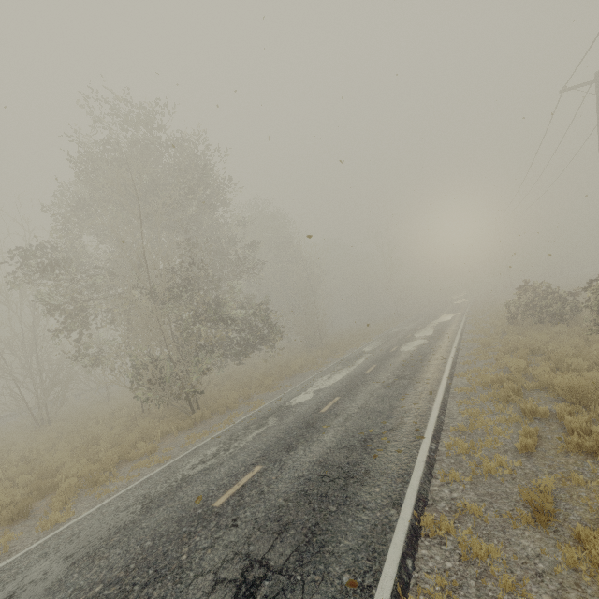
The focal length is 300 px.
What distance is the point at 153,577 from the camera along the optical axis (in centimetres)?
455

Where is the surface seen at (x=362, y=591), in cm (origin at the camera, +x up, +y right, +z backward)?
(-363, 78, -372)

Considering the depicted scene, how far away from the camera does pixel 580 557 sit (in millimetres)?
3566

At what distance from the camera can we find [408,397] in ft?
33.3

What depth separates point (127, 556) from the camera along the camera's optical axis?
516 centimetres

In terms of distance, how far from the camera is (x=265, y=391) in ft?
54.2

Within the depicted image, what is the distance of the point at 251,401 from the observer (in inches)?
603

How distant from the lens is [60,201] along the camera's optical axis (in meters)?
17.6

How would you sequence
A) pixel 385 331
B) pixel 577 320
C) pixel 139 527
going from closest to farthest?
pixel 139 527
pixel 577 320
pixel 385 331

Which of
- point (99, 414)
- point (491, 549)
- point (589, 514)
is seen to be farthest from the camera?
point (99, 414)

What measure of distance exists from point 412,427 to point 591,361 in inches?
275

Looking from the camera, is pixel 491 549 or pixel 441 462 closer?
pixel 491 549

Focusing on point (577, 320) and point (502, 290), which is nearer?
point (577, 320)

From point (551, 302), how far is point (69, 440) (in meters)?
26.2

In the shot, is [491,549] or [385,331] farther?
[385,331]

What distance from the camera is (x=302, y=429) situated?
918 centimetres

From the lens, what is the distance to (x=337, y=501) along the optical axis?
5488 millimetres

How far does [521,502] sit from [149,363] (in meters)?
13.4

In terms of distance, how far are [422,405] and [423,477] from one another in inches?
147

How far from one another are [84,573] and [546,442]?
29.5 ft
